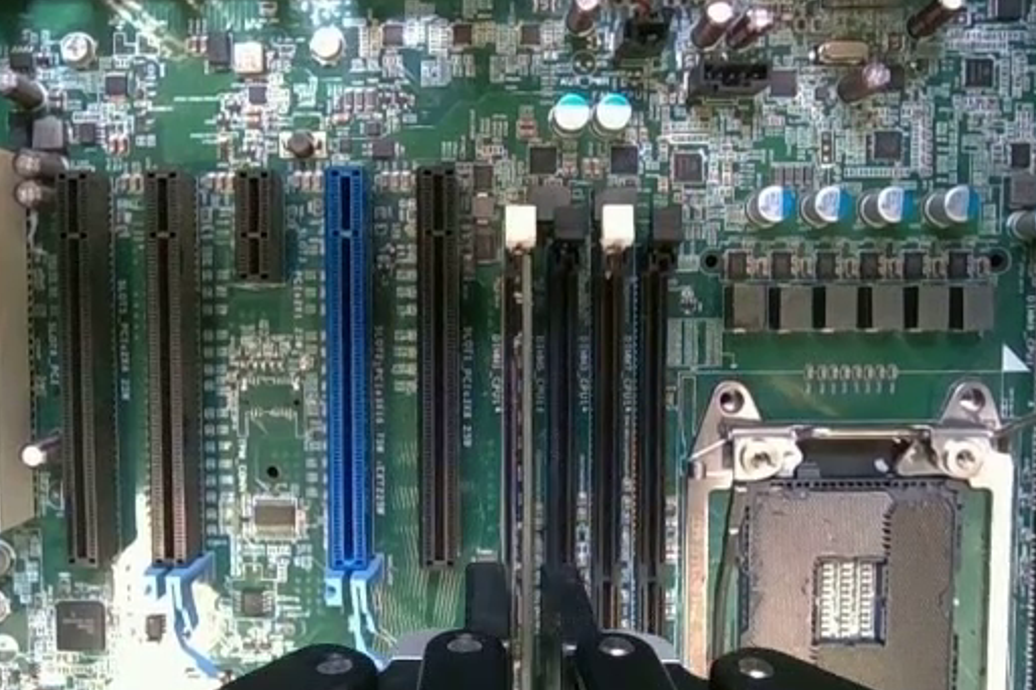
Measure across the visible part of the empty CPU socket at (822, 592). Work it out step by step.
Physical size ≈ 4.9 cm
Endpoints: (745, 590), (953, 598)
Apparent size = √((953 - 745)² + (598 - 590)²) = 208 px
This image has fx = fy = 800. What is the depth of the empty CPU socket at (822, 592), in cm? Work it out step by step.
Depth = focal length × physical size / apparent size = 800 × 4.9 / 208 = 18.8 cm
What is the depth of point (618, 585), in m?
0.184
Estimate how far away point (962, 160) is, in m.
0.181
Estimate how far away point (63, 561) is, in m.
0.190
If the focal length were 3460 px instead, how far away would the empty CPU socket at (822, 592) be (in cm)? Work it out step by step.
Depth = focal length × physical size / apparent size = 3460 × 4.9 / 208 = 81.5 cm
